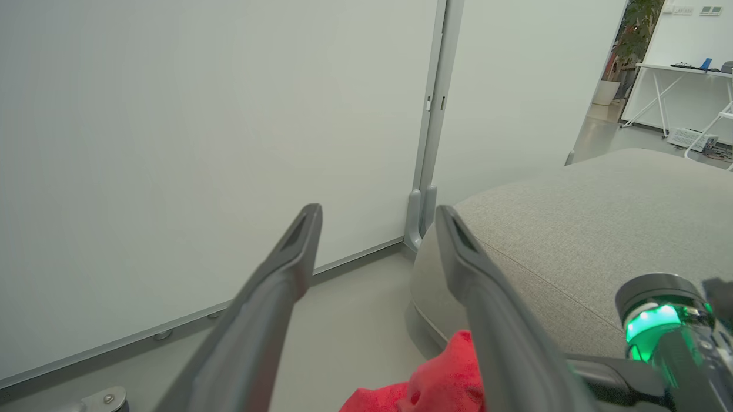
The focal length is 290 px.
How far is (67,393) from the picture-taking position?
1.664 ft

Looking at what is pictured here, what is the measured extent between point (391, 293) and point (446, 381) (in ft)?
2.219

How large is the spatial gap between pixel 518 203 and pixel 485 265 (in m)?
0.523

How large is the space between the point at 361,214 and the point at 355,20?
1.445ft

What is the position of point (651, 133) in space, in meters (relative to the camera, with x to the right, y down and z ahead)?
(3.331, -0.849, 3.127)

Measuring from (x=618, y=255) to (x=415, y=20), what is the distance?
57.6 centimetres

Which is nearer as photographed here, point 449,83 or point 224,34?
point 224,34

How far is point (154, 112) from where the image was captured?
42.2cm

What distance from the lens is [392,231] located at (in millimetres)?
868

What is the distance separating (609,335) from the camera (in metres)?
0.332

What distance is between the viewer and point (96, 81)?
0.368 meters

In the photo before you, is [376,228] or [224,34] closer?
[224,34]

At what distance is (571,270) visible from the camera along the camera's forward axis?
394 millimetres

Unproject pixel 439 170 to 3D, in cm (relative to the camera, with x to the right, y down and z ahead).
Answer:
(22.4, -10.7, 86.0)

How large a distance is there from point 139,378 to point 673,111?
4.593 m

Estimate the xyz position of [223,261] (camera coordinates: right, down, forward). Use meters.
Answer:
(-0.296, 0.115, 0.597)

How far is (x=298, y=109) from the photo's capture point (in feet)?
1.791

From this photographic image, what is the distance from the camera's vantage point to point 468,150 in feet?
2.915

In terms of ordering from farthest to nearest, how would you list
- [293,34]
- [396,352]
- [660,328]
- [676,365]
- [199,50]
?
[396,352], [293,34], [199,50], [660,328], [676,365]

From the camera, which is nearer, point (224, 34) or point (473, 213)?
point (224, 34)

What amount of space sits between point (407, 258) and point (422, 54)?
0.585 m

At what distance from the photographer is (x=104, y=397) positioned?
17.70 inches

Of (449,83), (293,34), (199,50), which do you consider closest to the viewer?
(199,50)
